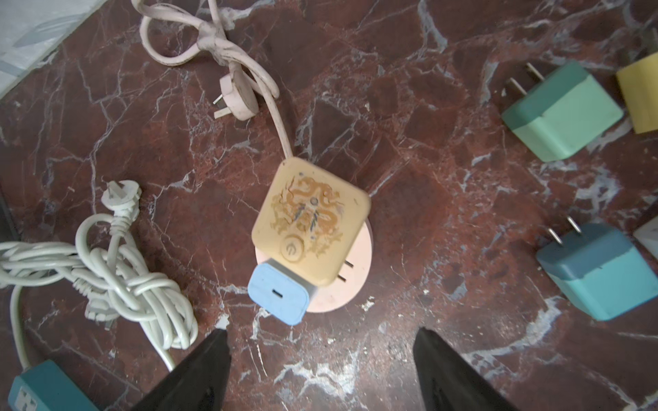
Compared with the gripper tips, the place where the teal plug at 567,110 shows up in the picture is higher.
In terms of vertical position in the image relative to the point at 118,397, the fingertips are further up.
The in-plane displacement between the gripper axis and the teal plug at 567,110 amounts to 15.6 cm right and 7.3 cm up.
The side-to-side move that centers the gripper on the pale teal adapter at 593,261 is 17.4 cm right.
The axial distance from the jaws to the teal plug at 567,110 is 9.7 cm.
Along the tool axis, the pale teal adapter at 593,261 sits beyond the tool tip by 5.8 cm.
